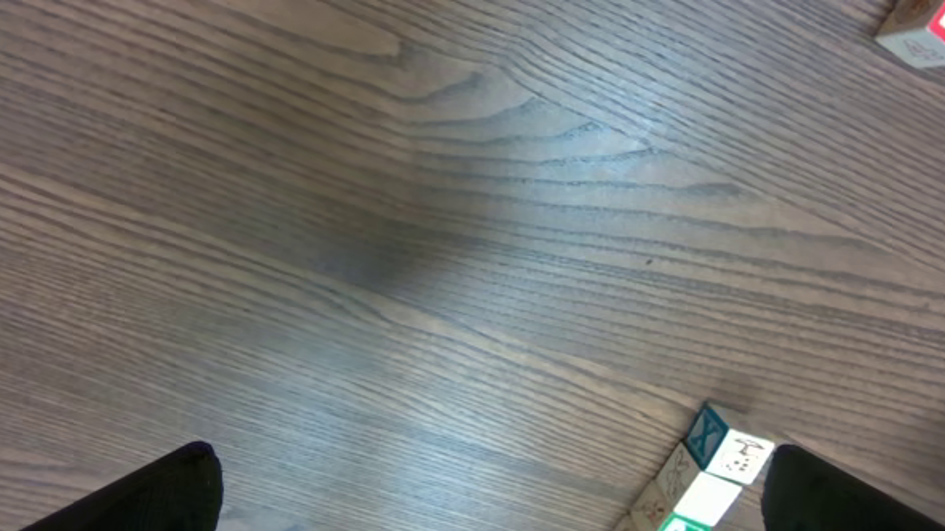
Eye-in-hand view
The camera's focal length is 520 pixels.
The side of the gripper that the whitish block at [701, 495] is on is the right.
The side of the gripper that the cube at [729, 450] is on is the right.
The along-axis distance from the fingertips to the cube at [729, 450] works out to 14.7cm.
Moving straight along its axis, the tool tip reaches the level of the whitish block at [701, 495] after 14.2cm.
